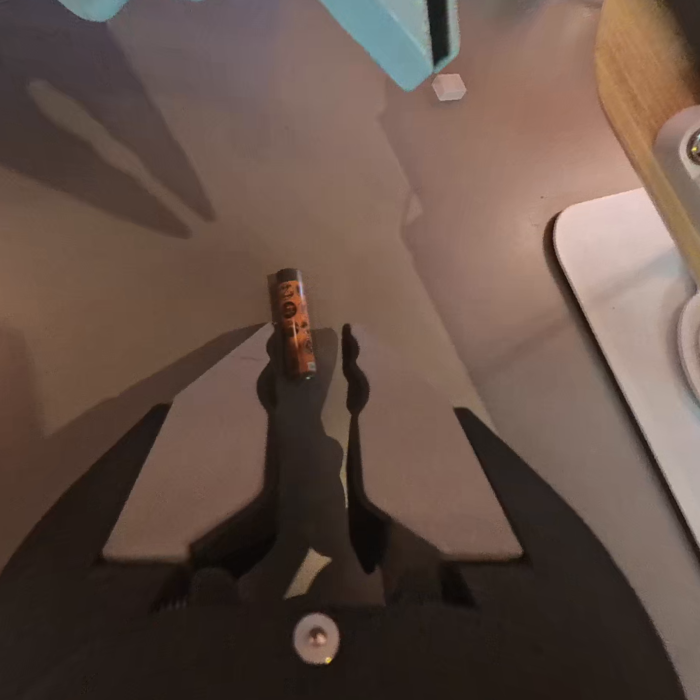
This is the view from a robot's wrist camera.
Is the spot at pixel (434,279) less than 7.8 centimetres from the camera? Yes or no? No
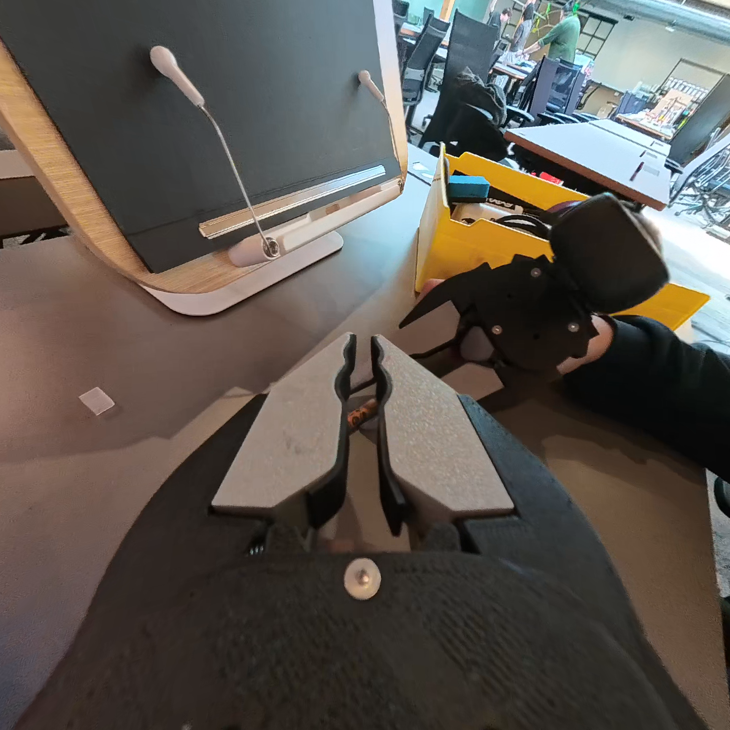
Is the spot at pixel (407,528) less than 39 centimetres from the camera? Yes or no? Yes
